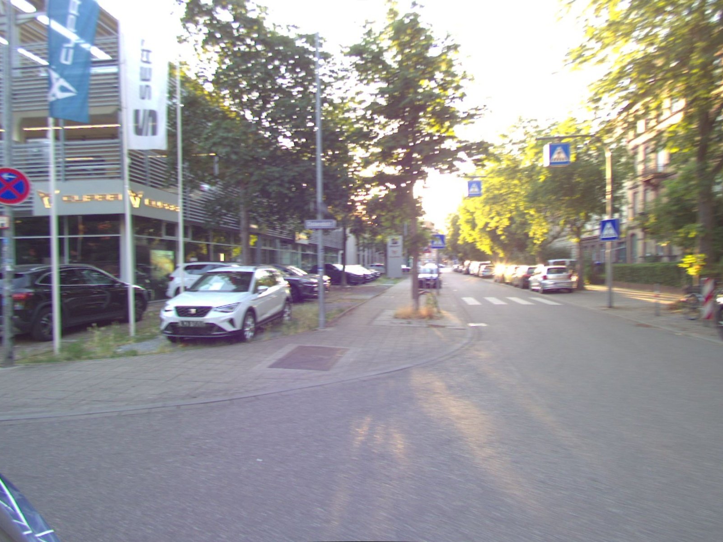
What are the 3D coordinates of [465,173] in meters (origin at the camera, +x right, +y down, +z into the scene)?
(3.21, -2.93, 13.90)

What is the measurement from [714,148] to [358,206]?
34.1ft

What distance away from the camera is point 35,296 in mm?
9440

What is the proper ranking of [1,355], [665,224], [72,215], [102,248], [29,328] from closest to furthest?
1. [1,355]
2. [29,328]
3. [72,215]
4. [665,224]
5. [102,248]

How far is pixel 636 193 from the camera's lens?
40188mm

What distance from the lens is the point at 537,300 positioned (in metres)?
20.4

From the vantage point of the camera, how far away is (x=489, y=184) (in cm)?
3402

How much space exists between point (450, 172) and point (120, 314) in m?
10.2

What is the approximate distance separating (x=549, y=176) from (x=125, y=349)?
2123 centimetres

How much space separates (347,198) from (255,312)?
14.0 ft

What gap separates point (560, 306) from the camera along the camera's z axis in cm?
1748

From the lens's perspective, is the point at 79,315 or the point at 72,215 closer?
the point at 79,315

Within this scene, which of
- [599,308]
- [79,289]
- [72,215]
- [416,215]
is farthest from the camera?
[599,308]

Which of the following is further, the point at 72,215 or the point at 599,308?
the point at 599,308

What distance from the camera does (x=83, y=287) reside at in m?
10.7

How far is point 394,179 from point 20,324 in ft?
32.4

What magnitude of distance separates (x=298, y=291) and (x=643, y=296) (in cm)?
1499

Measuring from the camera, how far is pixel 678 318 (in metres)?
12.5

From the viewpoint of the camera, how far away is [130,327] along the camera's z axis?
10.3 m

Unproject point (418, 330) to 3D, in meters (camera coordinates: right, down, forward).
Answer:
(1.41, 1.42, 11.08)

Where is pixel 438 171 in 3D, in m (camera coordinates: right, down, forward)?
(1.96, -2.46, 11.46)

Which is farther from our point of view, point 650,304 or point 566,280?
point 566,280

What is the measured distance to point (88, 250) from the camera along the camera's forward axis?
33.3 meters
